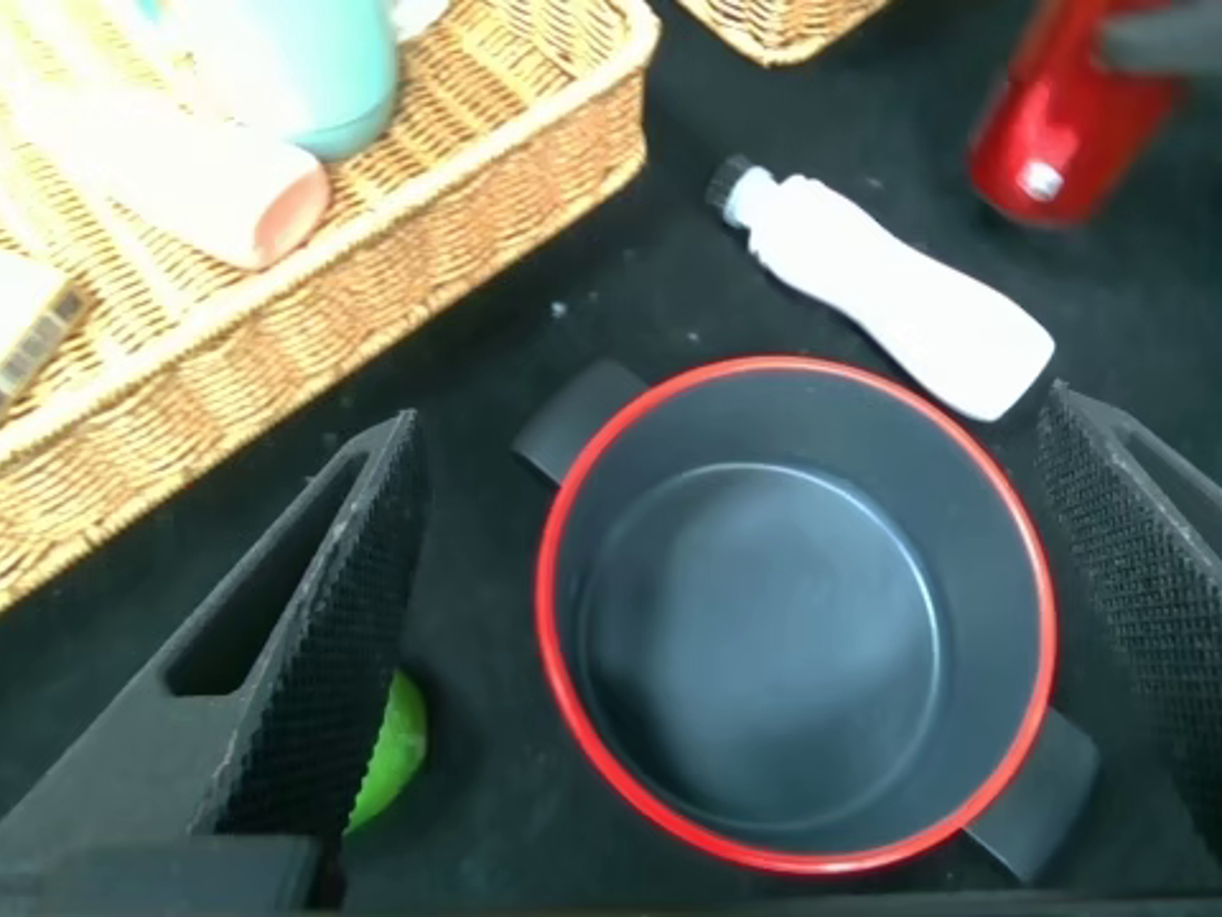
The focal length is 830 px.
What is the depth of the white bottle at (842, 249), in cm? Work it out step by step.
Actual size ≈ 15.0 cm
Edges: (729, 163), (1027, 390)
Apparent size = sqrt((1027 - 729)^2 + (390 - 163)^2) = 375 px
Depth = focal length * actual size / apparent size = 830 * 15.0 / 375 = 33.2 cm
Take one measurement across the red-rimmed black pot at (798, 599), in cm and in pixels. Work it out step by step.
Actual size ≈ 14.4 cm
Edges: (537, 634), (1053, 609)
Apparent size = sqrt((1053 - 537)^2 + (634 - 609)^2) = 517 px
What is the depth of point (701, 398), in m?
0.27
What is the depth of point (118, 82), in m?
0.36
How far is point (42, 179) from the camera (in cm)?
33.8
